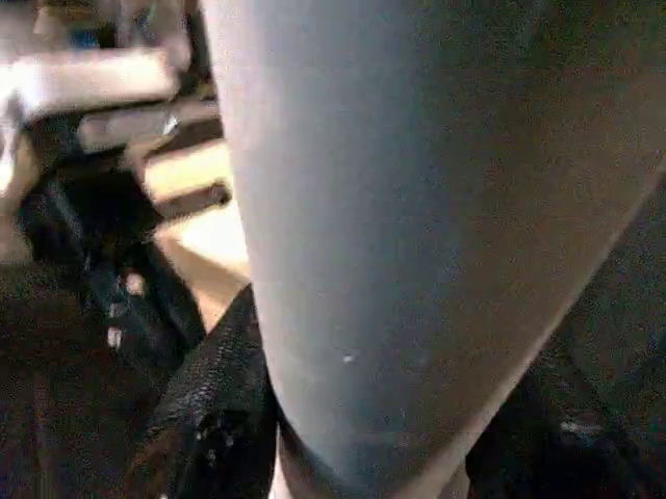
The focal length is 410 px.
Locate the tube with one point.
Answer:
(415, 208)

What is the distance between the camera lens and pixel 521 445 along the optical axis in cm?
7.4

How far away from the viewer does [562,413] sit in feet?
0.230
